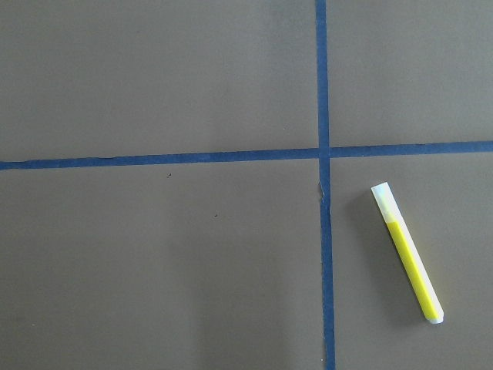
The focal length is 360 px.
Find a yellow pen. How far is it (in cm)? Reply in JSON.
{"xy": [430, 304], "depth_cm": 31.7}
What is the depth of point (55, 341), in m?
0.381
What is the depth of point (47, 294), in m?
0.385
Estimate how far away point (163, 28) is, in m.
0.380
